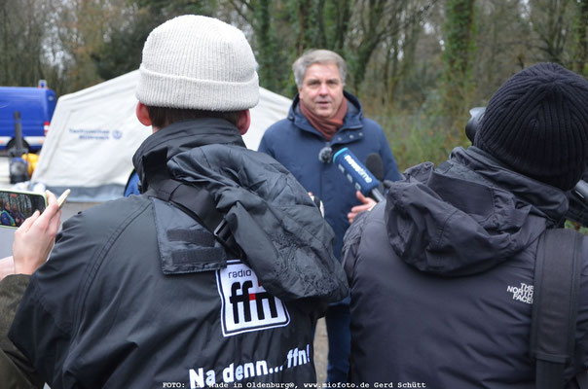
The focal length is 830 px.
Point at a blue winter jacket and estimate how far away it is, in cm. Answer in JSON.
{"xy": [327, 175], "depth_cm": 275.9}
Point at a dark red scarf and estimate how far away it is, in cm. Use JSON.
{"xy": [325, 122], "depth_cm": 279.3}
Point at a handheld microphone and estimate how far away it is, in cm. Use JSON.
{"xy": [357, 174], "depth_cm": 249.7}
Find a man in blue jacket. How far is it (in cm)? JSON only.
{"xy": [314, 169], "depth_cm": 276.8}
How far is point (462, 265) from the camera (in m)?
1.735
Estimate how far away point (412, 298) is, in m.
1.803
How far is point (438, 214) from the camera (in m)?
1.736
